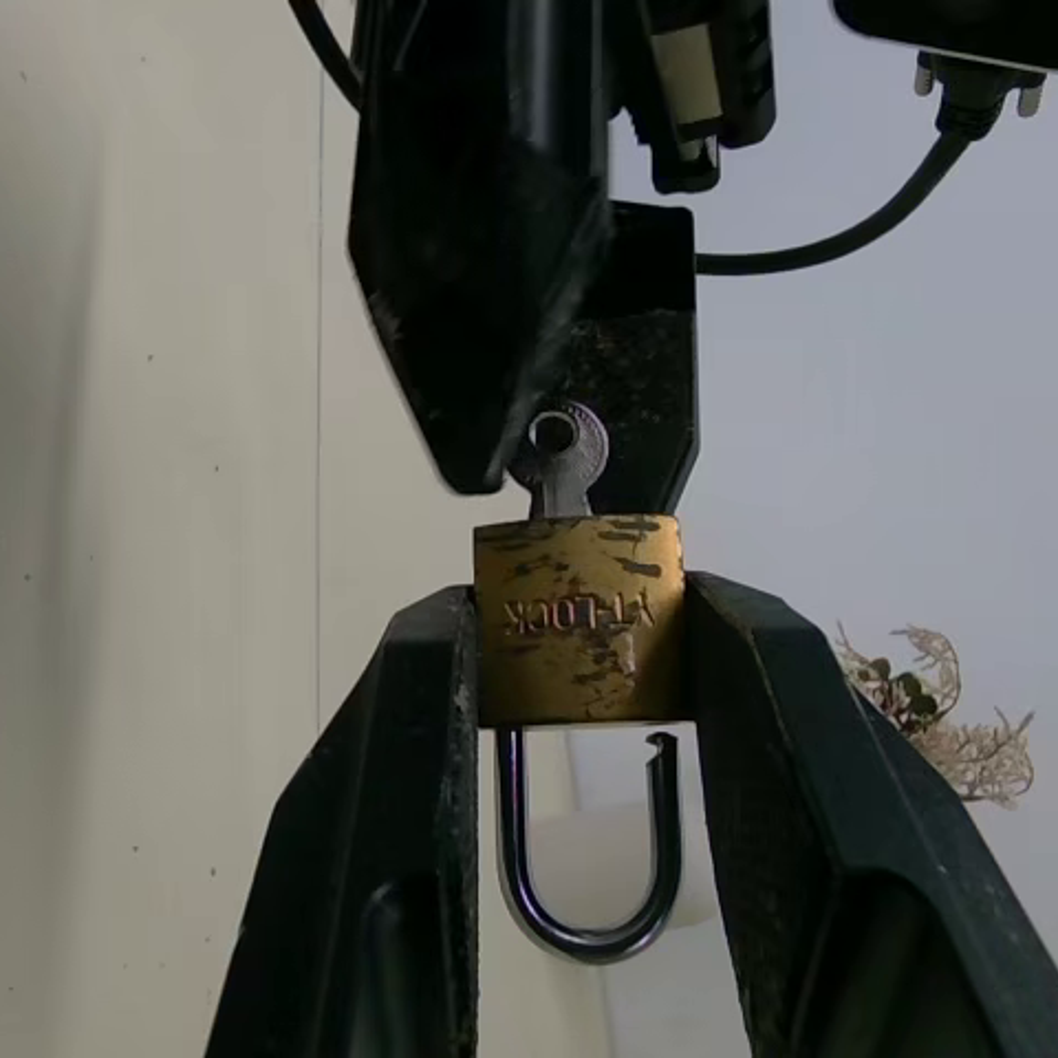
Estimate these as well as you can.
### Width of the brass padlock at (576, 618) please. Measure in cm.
I'd estimate 2.2 cm.

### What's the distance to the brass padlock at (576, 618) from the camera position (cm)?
I'd say 9.4 cm.

